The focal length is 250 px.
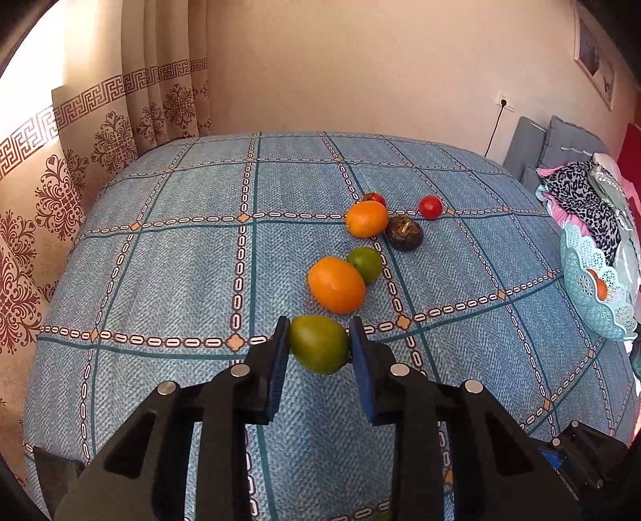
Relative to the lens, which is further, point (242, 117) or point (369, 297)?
point (242, 117)

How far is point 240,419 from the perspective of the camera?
6.1cm

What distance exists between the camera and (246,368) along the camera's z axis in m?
0.08

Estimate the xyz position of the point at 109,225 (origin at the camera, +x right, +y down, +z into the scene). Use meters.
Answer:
(-0.246, -0.044, 0.211)

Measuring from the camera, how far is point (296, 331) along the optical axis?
113 millimetres

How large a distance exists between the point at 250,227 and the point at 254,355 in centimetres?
16.1

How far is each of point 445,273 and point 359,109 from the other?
3.371ft

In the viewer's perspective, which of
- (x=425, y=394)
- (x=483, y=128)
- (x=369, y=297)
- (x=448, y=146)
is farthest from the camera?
(x=483, y=128)

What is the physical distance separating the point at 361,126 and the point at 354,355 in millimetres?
1166

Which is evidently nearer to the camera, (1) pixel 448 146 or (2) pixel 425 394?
(2) pixel 425 394

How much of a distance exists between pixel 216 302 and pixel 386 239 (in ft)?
0.56

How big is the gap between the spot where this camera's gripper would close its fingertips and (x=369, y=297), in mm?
77

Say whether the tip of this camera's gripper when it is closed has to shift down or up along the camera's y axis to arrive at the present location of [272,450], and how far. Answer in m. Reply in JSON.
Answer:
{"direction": "down", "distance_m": 0.075}

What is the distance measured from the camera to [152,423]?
0.167 feet

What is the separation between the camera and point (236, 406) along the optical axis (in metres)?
0.06

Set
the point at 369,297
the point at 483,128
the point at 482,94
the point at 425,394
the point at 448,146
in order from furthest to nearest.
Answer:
1. the point at 483,128
2. the point at 482,94
3. the point at 448,146
4. the point at 369,297
5. the point at 425,394

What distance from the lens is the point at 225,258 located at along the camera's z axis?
0.669ft

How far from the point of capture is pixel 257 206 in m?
0.25

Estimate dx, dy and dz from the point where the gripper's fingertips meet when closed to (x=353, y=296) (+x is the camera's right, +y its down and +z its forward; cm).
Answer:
(2.4, -1.2, 3.7)

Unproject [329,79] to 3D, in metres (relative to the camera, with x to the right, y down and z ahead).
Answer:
(0.049, -0.783, 0.843)

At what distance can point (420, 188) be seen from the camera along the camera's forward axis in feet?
1.03

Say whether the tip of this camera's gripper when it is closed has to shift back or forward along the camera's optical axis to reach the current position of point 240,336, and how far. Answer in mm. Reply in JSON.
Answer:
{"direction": "forward", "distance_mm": 29}

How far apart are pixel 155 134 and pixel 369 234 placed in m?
0.58

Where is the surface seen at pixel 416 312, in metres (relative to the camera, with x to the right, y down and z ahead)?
(0.081, 0.040, 0.187)

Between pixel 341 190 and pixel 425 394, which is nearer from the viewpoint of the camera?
pixel 425 394

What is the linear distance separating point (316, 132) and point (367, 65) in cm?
72.6

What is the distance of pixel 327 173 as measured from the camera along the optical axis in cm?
31.2
